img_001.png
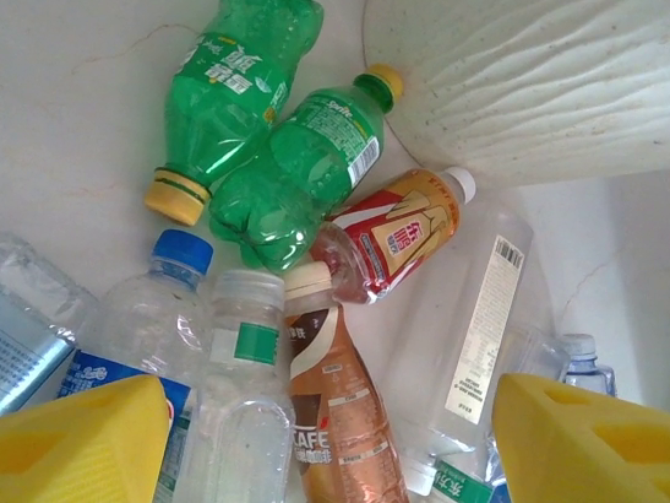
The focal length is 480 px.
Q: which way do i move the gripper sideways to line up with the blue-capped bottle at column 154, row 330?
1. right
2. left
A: 2. left
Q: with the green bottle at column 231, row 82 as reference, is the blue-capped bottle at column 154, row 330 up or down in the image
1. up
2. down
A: 2. down
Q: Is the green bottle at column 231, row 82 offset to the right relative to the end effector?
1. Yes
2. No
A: 2. No
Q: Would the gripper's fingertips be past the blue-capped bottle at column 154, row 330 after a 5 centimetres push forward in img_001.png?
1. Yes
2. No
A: 2. No
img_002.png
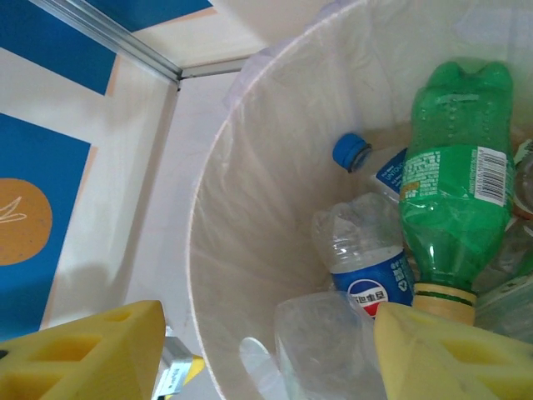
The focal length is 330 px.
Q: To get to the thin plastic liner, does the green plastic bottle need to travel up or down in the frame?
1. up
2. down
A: 1. up
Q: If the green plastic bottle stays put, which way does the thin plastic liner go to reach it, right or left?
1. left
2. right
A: 2. right
